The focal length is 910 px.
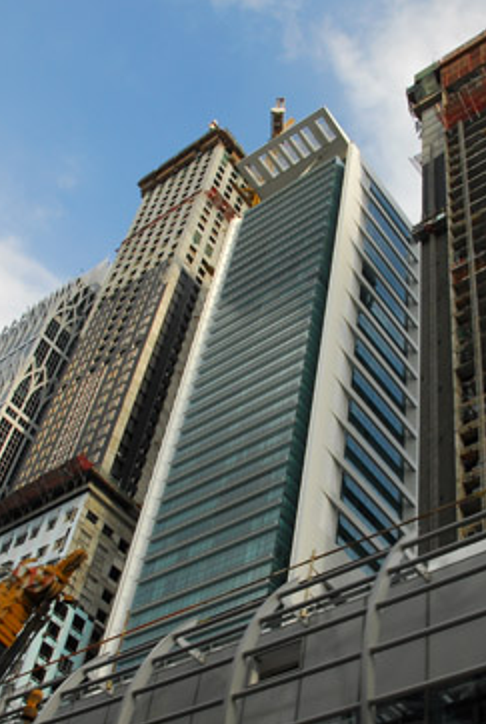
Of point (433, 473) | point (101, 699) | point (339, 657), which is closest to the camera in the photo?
point (339, 657)

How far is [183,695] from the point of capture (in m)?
23.5

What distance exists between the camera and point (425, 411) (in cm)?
7012

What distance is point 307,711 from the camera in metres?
20.3

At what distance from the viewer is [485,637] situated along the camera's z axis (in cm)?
1831

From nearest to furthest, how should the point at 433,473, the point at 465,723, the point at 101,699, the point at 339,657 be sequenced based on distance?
the point at 465,723 → the point at 339,657 → the point at 101,699 → the point at 433,473

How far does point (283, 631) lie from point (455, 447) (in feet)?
136

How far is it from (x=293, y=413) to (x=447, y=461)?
61.8 feet

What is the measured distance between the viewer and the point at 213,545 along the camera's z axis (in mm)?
72760

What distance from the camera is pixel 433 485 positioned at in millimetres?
61287

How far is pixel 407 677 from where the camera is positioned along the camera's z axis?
62.5ft

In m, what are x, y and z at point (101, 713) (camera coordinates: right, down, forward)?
(-4.06, 10.02, 25.34)

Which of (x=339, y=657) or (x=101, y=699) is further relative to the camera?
(x=101, y=699)

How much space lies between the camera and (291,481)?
71.8 metres

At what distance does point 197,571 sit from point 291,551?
30.4 feet

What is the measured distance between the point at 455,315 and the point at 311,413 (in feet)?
48.5

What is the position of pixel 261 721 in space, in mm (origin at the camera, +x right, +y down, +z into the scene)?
(423, 8590, 21070)

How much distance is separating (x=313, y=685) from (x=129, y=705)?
15.9 feet

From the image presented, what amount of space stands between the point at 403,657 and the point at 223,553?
52.3 metres

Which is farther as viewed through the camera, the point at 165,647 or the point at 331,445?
the point at 331,445

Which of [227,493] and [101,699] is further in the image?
[227,493]

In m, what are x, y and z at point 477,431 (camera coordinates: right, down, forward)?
(16.44, 4.85, 62.82)

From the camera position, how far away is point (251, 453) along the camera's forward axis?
78.3 m
